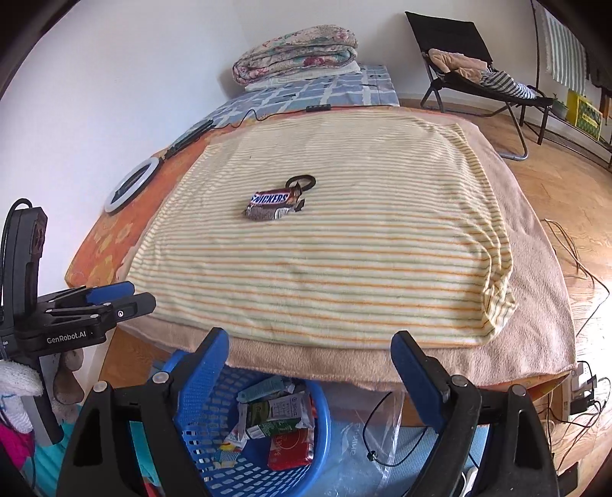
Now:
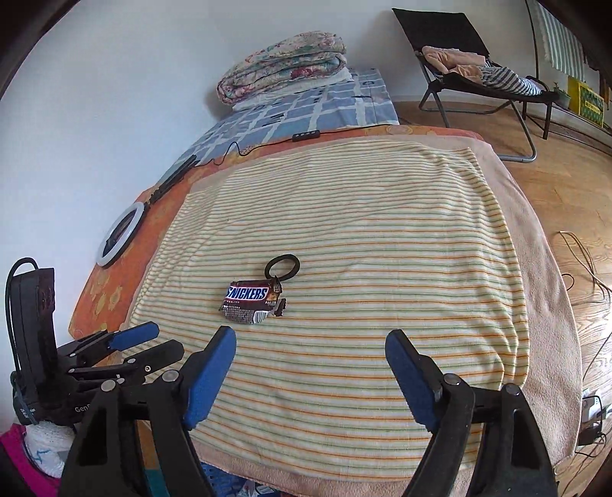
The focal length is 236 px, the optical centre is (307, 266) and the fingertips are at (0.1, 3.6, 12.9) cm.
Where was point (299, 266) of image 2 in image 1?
[315, 182]
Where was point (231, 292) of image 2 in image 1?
[255, 198]
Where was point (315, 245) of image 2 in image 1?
[328, 170]
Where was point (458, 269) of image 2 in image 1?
[444, 191]
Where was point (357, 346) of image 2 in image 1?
[366, 230]
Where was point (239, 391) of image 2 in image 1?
[257, 272]
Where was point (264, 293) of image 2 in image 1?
[285, 198]
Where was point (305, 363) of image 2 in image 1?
[321, 243]
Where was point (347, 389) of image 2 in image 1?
[360, 261]
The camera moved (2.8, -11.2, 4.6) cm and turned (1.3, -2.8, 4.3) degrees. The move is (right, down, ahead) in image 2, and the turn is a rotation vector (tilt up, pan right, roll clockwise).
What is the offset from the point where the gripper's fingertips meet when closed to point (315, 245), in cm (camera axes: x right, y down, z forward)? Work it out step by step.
In image 1: (328, 170)
Lens distortion: too large to triangulate
Depth by eye ≈ 28.4 cm
Right of the camera = (x - centre x) × depth / focal length = (315 - 307) × 28.4 / 236 = 1.0 cm
Down from the camera = (y - centre y) × depth / focal length = (245 - 266) × 28.4 / 236 = -2.5 cm
Offset = (right, down, depth) - fingertips = (1.0, -2.5, 28.4) - (0.1, 3.6, 12.9) = (0.9, -6.1, 15.5) cm
Between the fingers? no
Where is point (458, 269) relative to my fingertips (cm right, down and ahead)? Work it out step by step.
In image 1: (444, 191)
Lens distortion: too large to triangulate
Depth by eye ≈ 21.5 cm
Right of the camera ≈ 16.2 cm
Down from the camera ≈ 0.4 cm
Offset = (right, down, depth) - fingertips = (16.2, 0.4, 21.5) - (0.1, 3.6, 12.9) = (16.1, -3.2, 8.6) cm
Between the fingers? no
